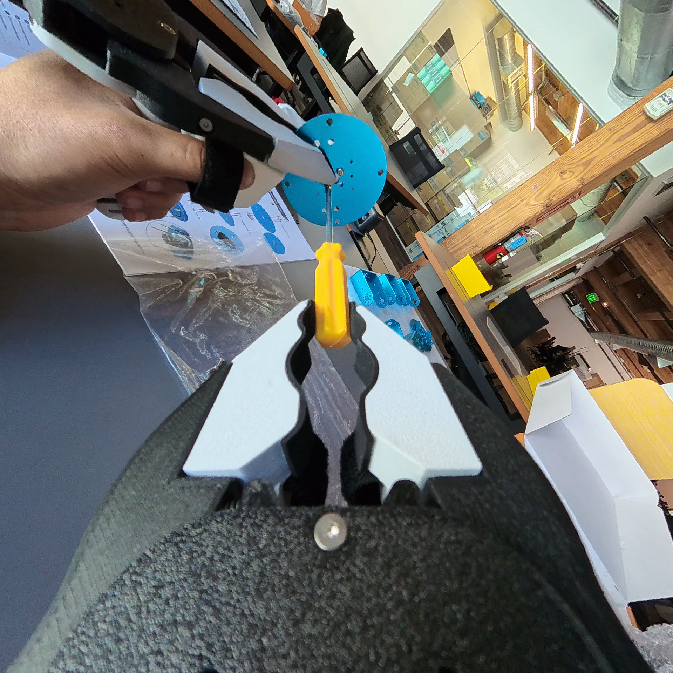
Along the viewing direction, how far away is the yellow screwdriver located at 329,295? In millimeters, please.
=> around 140 millimeters
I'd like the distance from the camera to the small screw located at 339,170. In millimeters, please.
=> around 208 millimeters
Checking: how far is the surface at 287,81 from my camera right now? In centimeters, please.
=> around 91.8 centimeters
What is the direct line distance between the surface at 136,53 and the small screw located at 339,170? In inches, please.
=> around 4.9 inches
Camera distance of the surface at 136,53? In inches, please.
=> around 4.6 inches
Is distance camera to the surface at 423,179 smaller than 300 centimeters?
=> yes
